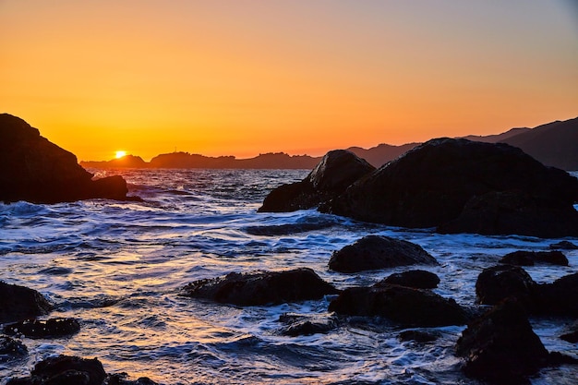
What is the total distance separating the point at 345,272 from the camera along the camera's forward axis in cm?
855

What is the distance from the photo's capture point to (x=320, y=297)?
266 inches

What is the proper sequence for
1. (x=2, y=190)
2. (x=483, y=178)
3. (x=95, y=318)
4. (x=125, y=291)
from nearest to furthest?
(x=95, y=318) < (x=125, y=291) < (x=483, y=178) < (x=2, y=190)

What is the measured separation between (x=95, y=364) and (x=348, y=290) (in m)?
3.03

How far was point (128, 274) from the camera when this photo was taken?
336 inches

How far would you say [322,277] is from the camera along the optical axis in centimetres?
822

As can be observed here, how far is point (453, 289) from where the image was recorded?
7.14m

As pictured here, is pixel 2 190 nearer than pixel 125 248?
No

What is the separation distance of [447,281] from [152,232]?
9243 millimetres

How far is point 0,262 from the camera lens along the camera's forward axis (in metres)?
9.55

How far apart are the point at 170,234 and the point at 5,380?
33.7 feet

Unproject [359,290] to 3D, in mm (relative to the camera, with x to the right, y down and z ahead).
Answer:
(808, 1119, 6133)

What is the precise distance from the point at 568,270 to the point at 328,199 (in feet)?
37.8

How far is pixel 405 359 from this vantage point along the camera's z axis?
4582mm

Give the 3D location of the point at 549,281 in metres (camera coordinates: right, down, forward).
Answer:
(3.68, 1.25, 7.57)

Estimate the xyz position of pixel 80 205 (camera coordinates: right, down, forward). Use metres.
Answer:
(-9.15, 0.57, 23.58)

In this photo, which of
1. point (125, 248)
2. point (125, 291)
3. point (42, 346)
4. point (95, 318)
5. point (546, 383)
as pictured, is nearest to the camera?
point (546, 383)

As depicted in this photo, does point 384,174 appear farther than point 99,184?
No

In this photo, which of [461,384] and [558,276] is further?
[558,276]

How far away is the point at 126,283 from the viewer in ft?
25.6

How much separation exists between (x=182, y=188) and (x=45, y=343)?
35.3m

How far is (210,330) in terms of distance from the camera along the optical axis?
5527mm

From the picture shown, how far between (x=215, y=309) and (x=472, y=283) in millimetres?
3586
